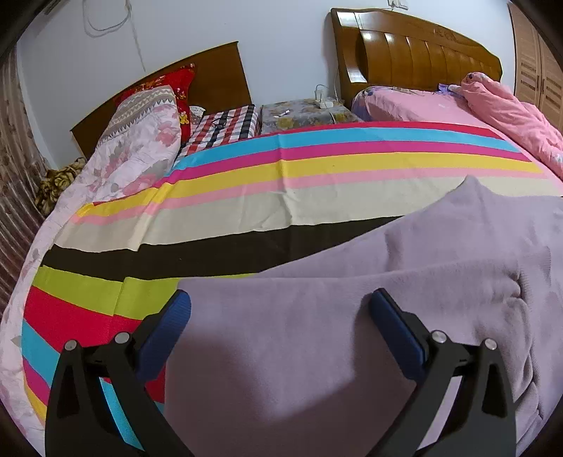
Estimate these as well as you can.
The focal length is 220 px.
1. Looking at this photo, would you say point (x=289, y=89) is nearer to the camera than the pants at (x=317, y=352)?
no
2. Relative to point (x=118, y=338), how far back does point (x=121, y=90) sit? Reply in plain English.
Roughly 0.874 m farther from the camera.
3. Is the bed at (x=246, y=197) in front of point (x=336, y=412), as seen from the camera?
no
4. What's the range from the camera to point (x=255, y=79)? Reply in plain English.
About 1.111 m from the camera.
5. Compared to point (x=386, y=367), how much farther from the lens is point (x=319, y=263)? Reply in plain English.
The gap is 0.058 m.
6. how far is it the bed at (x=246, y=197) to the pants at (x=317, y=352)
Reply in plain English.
0.177 m
